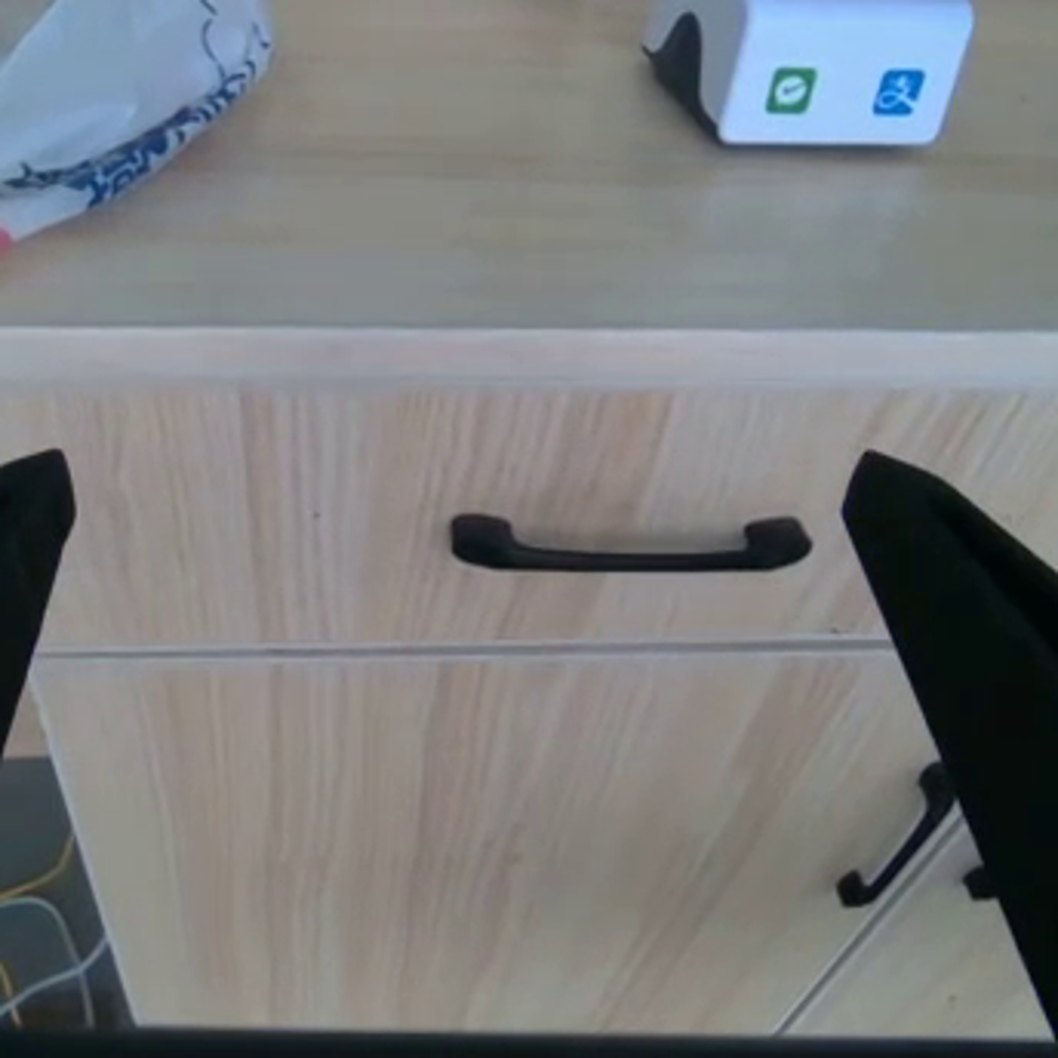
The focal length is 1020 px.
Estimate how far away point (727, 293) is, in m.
0.331
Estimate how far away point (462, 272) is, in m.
0.332
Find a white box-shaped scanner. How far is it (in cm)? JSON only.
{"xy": [807, 41], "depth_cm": 38.9}
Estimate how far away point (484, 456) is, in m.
0.343
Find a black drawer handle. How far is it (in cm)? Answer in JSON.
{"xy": [487, 545], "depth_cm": 35.5}
